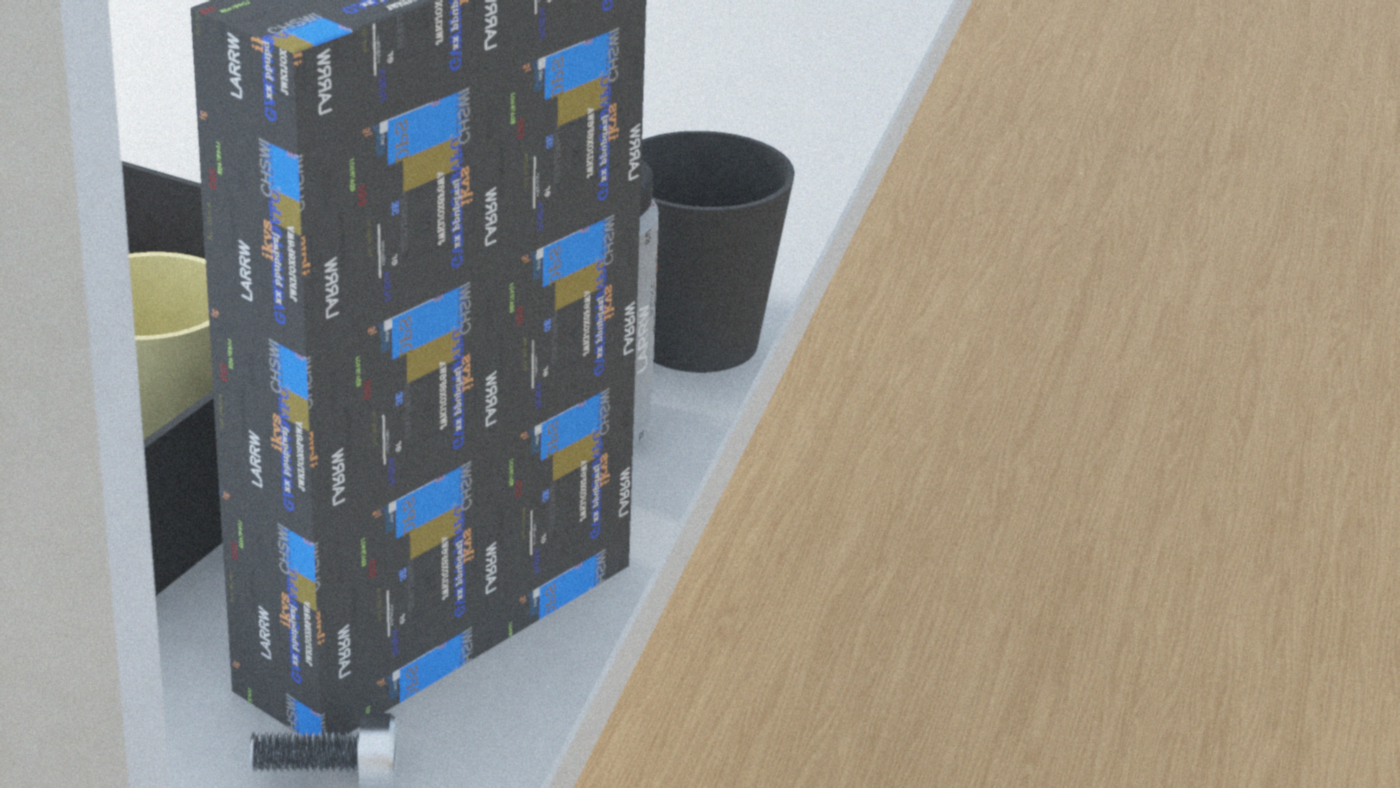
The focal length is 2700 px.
more remote of the spot at pixel <886, 627> and the bolt located at <334, 751>	The spot at pixel <886, 627>
camera distance difference the cup located at <714, 244> vs the box located at <415, 329>	0.272 m
the spot at pixel <1175, 275> camera distance	2.746 m
camera depth of the spot at pixel <706, 316>	1.321 m
the spot at pixel <306, 359> distance from viewpoint	0.983 m
distance from the cup located at <714, 244> to the bolt located at <334, 751>	0.358 m
